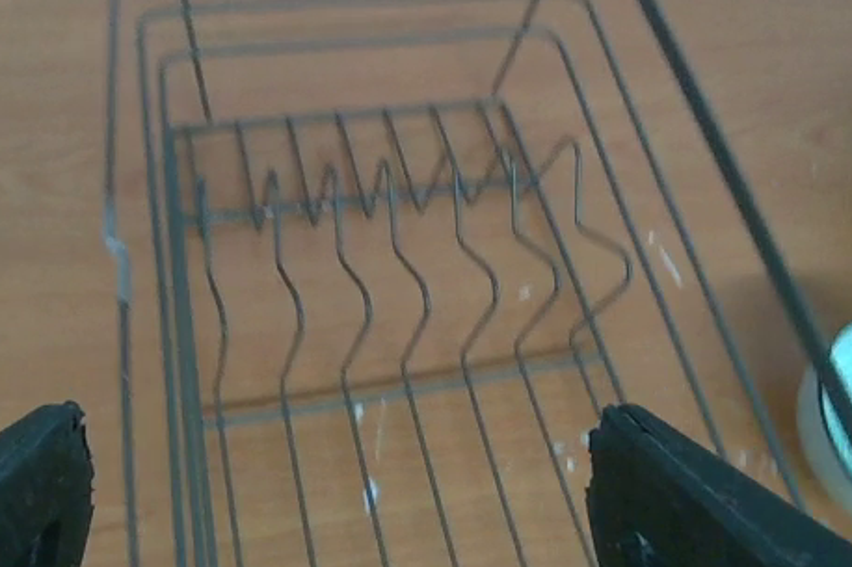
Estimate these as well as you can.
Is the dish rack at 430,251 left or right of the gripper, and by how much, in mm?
51 mm to the right
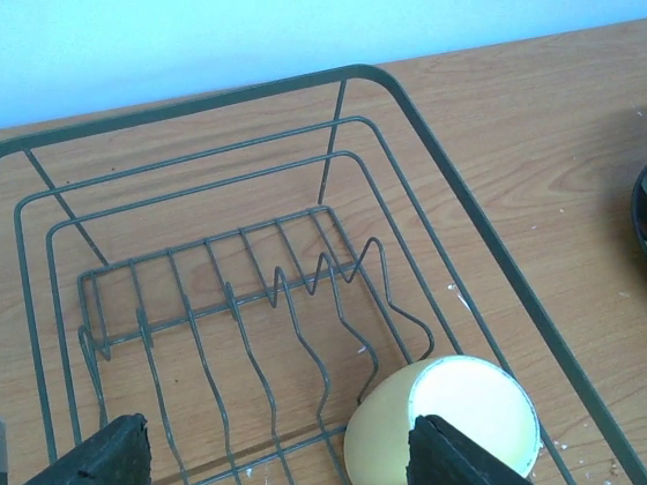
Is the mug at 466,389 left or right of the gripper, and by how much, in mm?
83 mm to the right
